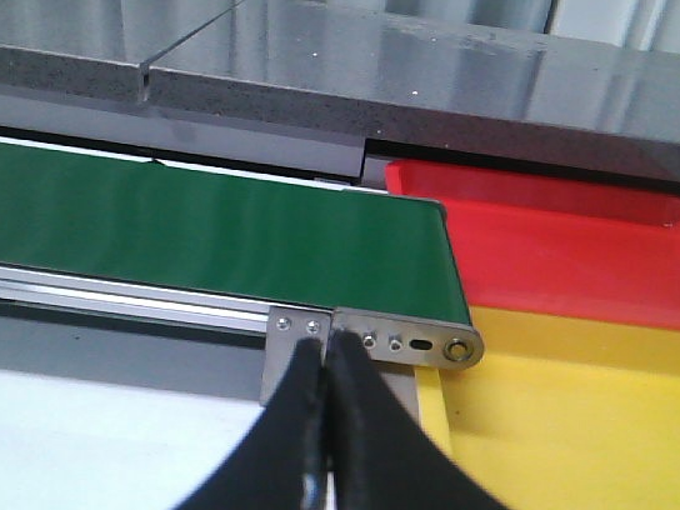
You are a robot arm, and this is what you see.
<question>To get to the yellow tray seen at (590, 423), does the green conveyor belt seen at (34, 208) need to travel up or down in the frame? Return JSON.</question>
<answer>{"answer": "down"}</answer>
<question>In the camera view, which horizontal direction from the yellow tray seen at (590, 423) is the gripper in? Return JSON.</question>
<answer>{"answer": "left"}</answer>
<question>Can you say whether the gripper must move left to come in line with the green conveyor belt seen at (34, 208), which is not moving? Return JSON.</question>
<answer>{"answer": true}</answer>
